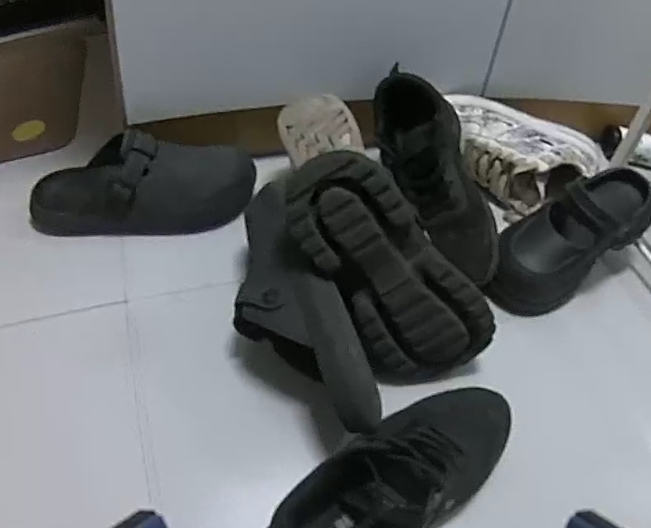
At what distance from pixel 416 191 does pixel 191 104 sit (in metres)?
0.30

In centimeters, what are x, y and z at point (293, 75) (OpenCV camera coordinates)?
(-4.2, -23.7, 74.7)

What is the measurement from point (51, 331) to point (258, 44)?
15.91 inches

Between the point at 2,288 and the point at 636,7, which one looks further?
the point at 636,7

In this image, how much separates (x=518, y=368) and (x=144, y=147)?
1.644 ft

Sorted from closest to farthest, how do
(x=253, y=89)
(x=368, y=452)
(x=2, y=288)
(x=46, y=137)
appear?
1. (x=368, y=452)
2. (x=2, y=288)
3. (x=253, y=89)
4. (x=46, y=137)

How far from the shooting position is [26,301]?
2.156 feet

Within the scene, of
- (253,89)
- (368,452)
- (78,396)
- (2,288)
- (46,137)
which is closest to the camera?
(368,452)

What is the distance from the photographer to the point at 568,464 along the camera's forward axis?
573 millimetres

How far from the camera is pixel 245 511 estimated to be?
0.52 m

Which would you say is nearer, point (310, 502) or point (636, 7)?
point (310, 502)

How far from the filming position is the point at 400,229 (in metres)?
0.55

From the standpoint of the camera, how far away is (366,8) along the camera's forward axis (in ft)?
2.28

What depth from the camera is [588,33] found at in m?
0.79

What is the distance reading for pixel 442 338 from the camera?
1.894 ft

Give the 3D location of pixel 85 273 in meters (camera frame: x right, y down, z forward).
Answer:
(-0.284, 0.003, 0.689)

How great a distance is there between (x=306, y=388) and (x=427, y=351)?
12.8 centimetres

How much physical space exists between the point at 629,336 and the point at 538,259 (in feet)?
0.55

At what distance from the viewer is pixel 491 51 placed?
78.2 cm

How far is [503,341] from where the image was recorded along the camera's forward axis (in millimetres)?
672

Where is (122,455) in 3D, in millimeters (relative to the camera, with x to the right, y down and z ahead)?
(-197, 176, 543)

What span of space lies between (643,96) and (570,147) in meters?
0.25
